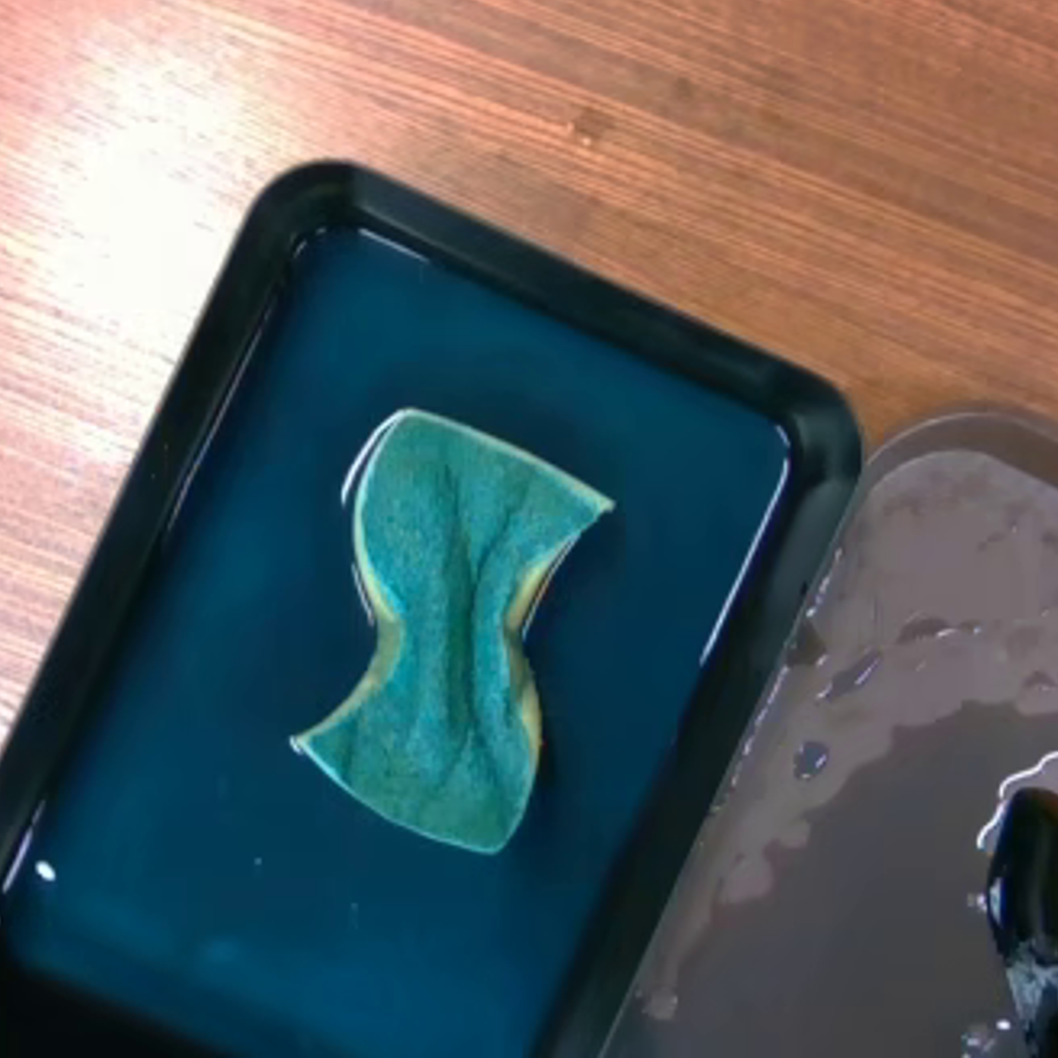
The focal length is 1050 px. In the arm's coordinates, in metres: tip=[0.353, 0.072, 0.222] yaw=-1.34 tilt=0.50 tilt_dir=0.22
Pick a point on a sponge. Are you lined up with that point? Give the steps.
Sponge: pixel (453, 633)
Going straight down, the gripper lands at: (464, 629)
Gap right in the image ~ -0.003 m
Gap up in the image ~ -0.001 m
Image right, in the arm's axes = (cos(yaw), sin(yaw)) = (cos(-1.34), sin(-1.34)) = (0.229, -0.973)
Image up, in the arm's axes = (-sin(yaw), cos(yaw)) = (0.973, 0.229)
Move = gap right * image right + gap up * image up = -0.003 * (0.229, -0.973) + (-0.001) * (0.973, 0.229) = (-0.002, 0.003) m
Target = tip + move = (0.353, 0.072) + (-0.002, 0.003) = (0.351, 0.075) m
Length of the move = sqrt((-0.002)**2 + 0.003**2) = 0.004 m
Lined up (within 0.02 m)? 0.004 < 0.02, so yes
